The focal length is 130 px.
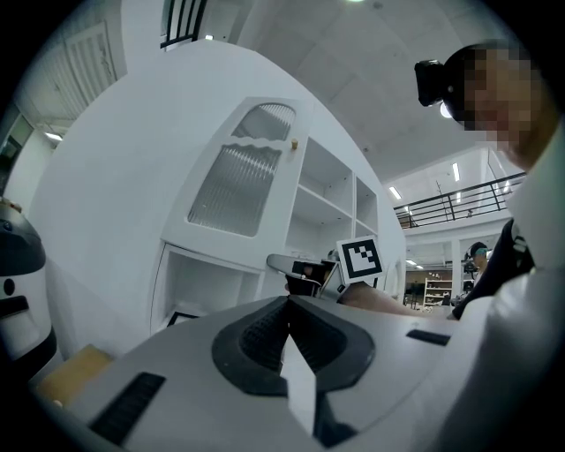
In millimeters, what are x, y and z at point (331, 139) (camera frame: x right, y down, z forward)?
(455, -843, 1119)

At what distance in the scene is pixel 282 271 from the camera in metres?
0.221

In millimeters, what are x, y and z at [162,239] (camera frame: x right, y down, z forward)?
(-297, 32, 259)

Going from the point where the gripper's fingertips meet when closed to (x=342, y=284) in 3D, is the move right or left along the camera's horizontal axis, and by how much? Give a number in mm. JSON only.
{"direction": "right", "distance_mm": 72}

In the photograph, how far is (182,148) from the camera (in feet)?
1.619

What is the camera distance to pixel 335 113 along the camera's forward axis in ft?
11.268

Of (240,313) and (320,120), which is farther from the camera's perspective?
(320,120)

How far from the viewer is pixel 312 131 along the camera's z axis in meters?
0.997

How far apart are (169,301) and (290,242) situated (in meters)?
0.580

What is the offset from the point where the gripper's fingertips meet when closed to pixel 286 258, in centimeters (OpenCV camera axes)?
(-0.5, 0.1, 11.5)

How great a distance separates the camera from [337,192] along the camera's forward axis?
2.572 feet

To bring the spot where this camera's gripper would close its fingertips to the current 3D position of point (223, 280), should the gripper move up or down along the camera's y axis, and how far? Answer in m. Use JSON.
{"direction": "down", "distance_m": 0.177}

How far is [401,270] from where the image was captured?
139.8 centimetres

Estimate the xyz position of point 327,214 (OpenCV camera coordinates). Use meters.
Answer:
(0.222, -0.060, 0.661)

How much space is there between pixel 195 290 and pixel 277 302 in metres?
0.551

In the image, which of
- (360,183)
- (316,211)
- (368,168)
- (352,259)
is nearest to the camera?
(352,259)

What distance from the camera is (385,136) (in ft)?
11.469

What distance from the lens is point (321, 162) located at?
720mm

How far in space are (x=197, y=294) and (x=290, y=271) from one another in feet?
1.605

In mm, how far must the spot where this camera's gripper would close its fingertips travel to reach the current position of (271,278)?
574

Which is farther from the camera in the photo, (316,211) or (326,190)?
(326,190)

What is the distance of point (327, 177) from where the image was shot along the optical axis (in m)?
0.823

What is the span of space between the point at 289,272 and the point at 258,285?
19.7 centimetres

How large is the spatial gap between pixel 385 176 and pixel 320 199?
615.0 cm

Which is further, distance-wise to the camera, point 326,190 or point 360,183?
point 326,190

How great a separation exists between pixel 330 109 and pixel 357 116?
95.5 centimetres

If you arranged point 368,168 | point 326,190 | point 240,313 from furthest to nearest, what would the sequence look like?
point 368,168, point 326,190, point 240,313
